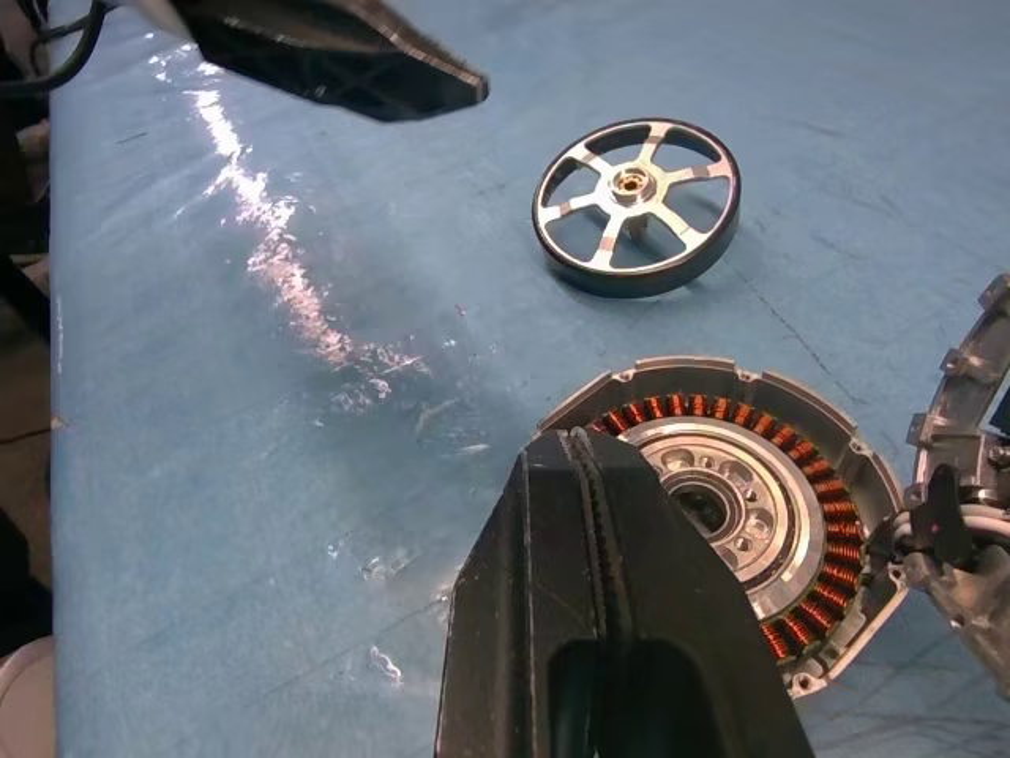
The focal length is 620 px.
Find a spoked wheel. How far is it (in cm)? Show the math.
Position in the image: (628, 193)
Edge pixels: (534, 208), (737, 208)
Span in pixels = 737 − 534 = 203 px
Real span ≈ 7.9 cm
Distance = focal length × real span / span in pixels = 620 × 7.9 / 203 = 24.1 cm
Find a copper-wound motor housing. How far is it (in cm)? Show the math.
Position in the image: (769, 469)
Edge pixels: (637, 364), (881, 622)
Span in pixels = √((881 − 637)² + (622 − 364)²) = 355 px
Real span ≈ 8.4 cm
Distance = focal length × real span / span in pixels = 620 × 8.4 / 355 = 14.7 cm
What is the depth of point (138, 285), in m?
0.299
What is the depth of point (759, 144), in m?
0.277
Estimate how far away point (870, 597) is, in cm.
13.7
